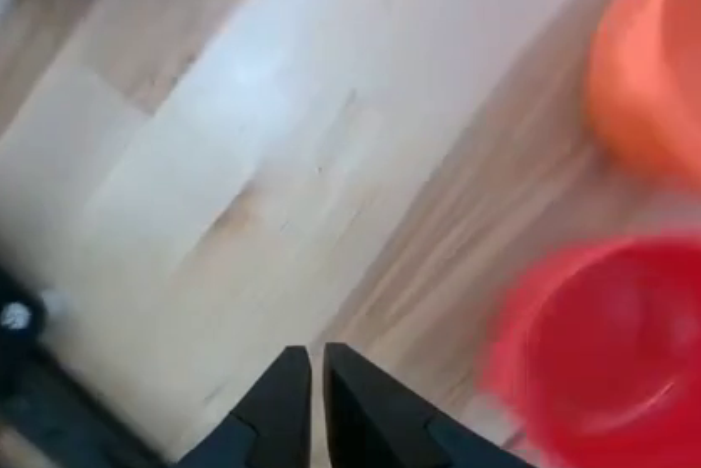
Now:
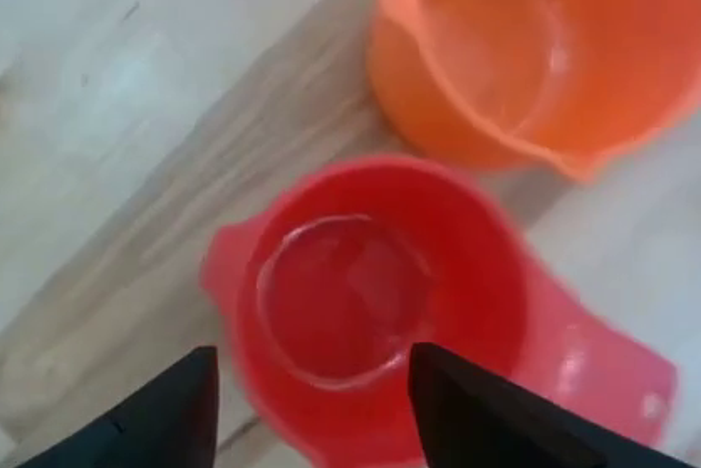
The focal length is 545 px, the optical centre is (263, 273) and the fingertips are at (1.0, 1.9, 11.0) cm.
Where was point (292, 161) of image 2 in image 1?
[515, 210]
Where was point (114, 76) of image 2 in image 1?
[345, 161]
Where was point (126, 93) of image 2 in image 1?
[357, 172]
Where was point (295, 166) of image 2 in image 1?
[519, 214]
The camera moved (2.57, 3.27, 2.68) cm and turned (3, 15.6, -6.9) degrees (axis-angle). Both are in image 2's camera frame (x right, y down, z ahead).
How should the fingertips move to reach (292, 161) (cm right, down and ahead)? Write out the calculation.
Same point in image 1: (515, 210)
Lens distortion: small
With the camera's turn undone = (515, 210) rotated by (-3, -15.6, 6.9) degrees = (355, 262)
Shift in y = 262 - 161 = 101 px
Pixels from centre = 262 - 273 = -11 px
Depth = (focal length * move down - pixels from centre * move ahead) / shift = (545 * 3.27 - (-11) * 2.68) / 101 = (1782.15 - (-29.48)) / 101 = 1811.63 / 101 = 17.9 cm
Right of the camera = (x - centre x) * depth / focal length = (292 - 263) * 17.9 / 545 = 1.0 cm
Down from the camera = (y - centre y) * depth / focal length = (161 - 273) * 17.9 / 545 = -3.7 cm
Offset = (right, down, depth) - fingertips = (1.0, -3.7, 17.9) - (1.0, 1.9, 11.0) = (0.0, -5.6, 6.9) cm
Is that point where the fingertips would close? no
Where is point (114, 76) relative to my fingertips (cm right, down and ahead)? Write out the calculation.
Same point in image 1: (345, 161)
Lens distortion: small
With the camera's turn undone = (345, 161) rotated by (-3, -15.6, 6.9) degrees = (207, 193)
Shift in y = 193 - 76 = 117 px
Pixels from centre = 193 - 273 = -80 px
Depth = (focal length * move down - pixels from centre * move ahead) / shift = (545 * 3.27 - (-80) * 2.68) / 117 = (1782.15 - (-214.4)) / 117 = 1996.55 / 117 = 17.1 cm
Right of the camera = (x - centre x) * depth / focal length = (114 - 263) * 17.1 / 545 = -4.7 cm
Down from the camera = (y - centre y) * depth / focal length = (76 - 273) * 17.1 / 545 = -6.2 cm
Offset = (right, down, depth) - fingertips = (-4.7, -6.2, 17.1) - (1.0, 1.9, 11.0) = (-5.7, -8.1, 6.1) cm
Is that point where the fingertips would close? no
